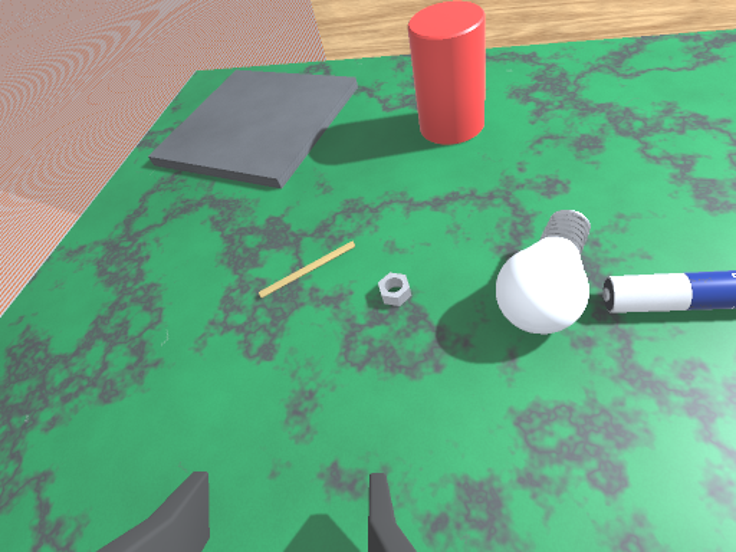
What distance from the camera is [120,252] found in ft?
0.871

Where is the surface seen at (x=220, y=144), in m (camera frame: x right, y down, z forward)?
(-0.096, -0.086, 0.300)

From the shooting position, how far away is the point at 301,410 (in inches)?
7.25

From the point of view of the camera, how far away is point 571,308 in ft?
0.533

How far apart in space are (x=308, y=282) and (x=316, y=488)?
0.310ft

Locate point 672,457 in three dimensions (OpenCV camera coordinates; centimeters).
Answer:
(9.8, 5.9, 14.9)

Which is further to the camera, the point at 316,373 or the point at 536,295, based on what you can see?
the point at 316,373

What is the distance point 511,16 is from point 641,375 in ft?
1.834

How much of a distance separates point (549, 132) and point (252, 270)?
17.9 cm

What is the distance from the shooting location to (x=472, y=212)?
231mm

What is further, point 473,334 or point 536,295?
point 473,334

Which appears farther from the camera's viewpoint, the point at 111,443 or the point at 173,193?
the point at 173,193

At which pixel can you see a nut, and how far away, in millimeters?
(393, 282), 210 millimeters

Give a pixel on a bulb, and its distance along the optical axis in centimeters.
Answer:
(546, 278), 16.1 centimeters

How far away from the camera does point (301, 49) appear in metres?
2.320

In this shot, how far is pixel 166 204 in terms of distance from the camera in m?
0.285

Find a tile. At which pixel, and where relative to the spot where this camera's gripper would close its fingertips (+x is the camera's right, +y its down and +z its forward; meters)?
[256, 127], offset (-0.049, -0.170, 0.161)

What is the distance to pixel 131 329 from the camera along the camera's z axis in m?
0.227

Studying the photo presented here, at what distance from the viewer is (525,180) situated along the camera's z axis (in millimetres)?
238

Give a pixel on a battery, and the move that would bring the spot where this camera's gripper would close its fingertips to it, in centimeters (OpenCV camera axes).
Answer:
(670, 292), offset (13.6, -6.6, 2.7)

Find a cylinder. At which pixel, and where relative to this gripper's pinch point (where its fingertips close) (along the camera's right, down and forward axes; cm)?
(449, 71), offset (6.5, -17.4, 8.8)

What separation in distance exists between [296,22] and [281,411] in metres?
2.780
